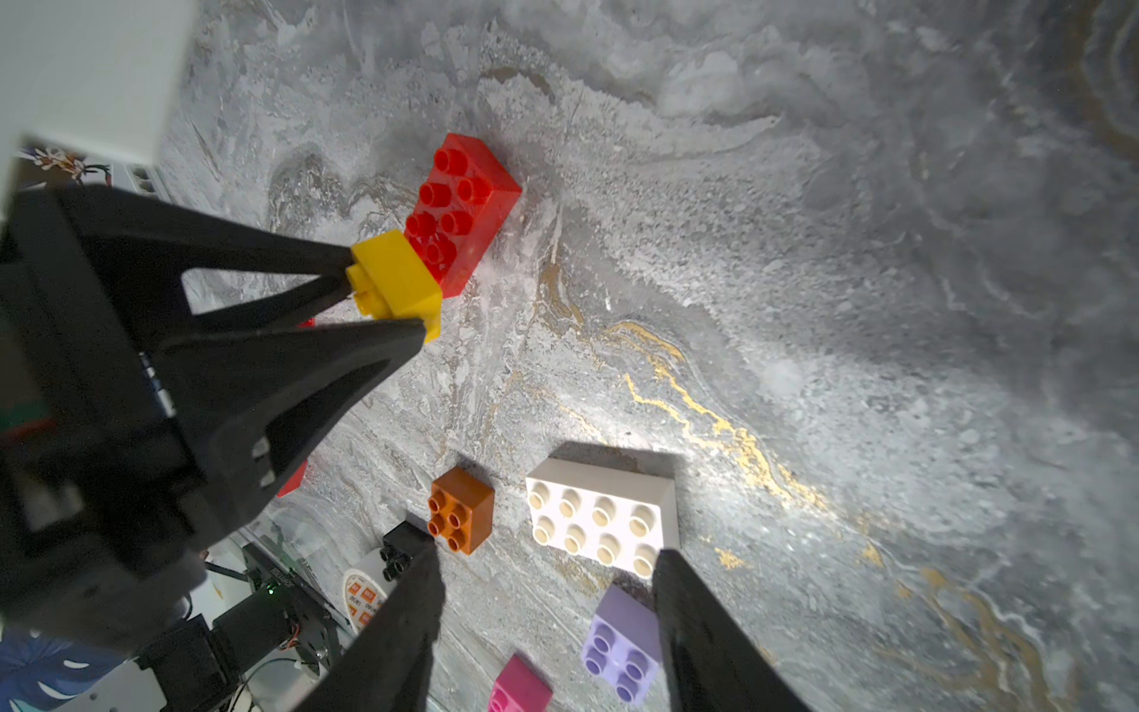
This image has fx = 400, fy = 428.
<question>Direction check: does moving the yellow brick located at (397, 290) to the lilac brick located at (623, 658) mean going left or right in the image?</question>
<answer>Right</answer>
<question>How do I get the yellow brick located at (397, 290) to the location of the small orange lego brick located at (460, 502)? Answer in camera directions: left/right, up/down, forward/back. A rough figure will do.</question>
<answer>Right 0 inches; down 4 inches; forward 3 inches</answer>
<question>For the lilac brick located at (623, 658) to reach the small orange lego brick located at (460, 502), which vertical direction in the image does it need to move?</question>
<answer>Up</answer>
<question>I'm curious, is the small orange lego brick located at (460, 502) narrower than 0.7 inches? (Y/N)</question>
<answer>N</answer>
